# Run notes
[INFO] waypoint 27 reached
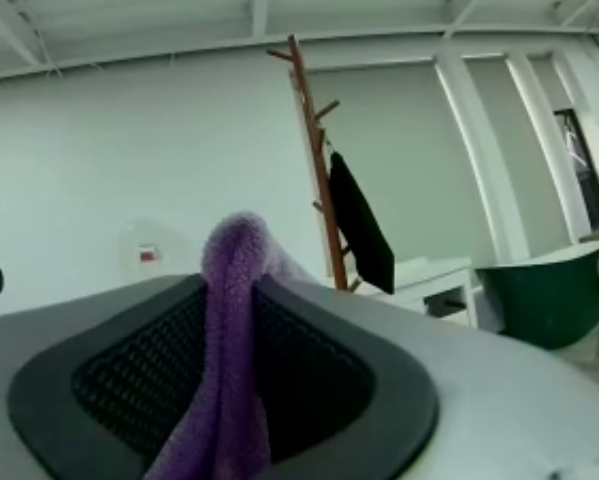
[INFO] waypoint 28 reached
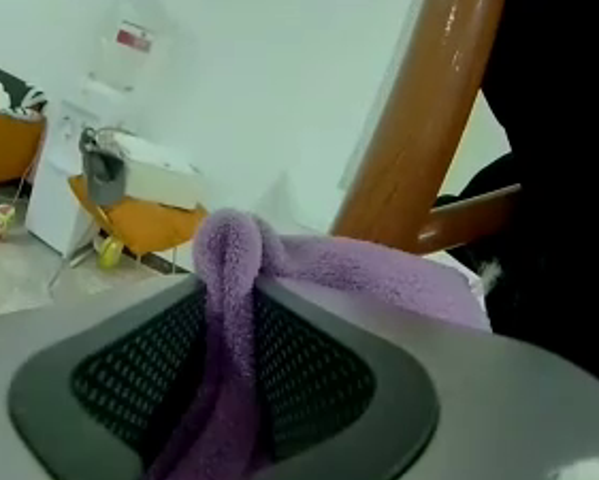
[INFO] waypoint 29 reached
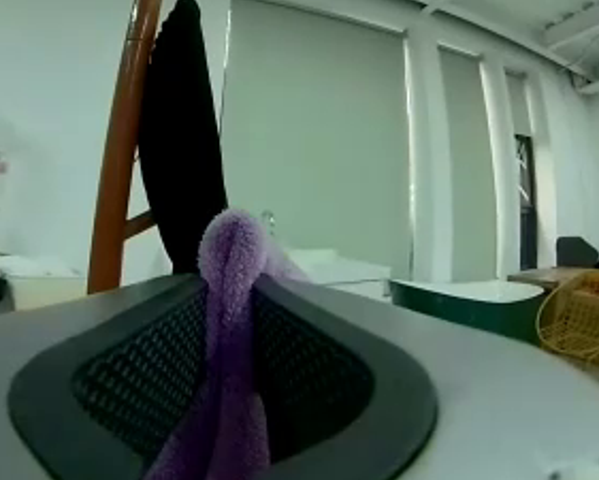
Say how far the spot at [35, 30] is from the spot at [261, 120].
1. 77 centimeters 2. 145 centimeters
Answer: 2
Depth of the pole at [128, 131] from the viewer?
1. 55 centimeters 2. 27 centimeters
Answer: 2
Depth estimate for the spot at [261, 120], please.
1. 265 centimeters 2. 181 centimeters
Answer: 2
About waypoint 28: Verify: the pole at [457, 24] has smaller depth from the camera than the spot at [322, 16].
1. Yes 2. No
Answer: 1
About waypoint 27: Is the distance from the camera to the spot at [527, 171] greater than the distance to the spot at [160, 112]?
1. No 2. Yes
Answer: 2
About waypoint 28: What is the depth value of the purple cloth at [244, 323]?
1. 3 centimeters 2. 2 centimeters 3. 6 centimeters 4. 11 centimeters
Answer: 4
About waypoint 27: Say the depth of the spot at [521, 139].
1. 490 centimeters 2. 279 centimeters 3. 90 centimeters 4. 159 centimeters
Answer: 2
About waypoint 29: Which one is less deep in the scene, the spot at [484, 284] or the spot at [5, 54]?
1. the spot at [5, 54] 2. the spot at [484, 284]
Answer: 1
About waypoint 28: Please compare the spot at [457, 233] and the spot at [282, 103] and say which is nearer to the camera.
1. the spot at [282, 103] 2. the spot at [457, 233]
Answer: 2
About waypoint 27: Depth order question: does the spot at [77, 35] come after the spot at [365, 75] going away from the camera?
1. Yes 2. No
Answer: 2
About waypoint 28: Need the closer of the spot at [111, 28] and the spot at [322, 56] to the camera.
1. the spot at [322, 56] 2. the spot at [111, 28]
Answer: 2
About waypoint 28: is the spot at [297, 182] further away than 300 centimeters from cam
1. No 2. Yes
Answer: 1
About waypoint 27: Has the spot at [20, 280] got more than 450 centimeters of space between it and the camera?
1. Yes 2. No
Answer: 2
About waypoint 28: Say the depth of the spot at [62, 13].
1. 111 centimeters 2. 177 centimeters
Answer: 1
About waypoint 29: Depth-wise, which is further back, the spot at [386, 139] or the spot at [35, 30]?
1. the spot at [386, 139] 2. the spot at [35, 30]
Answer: 1
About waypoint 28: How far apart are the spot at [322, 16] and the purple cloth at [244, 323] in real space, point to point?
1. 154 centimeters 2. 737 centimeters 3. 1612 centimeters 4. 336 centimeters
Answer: 1
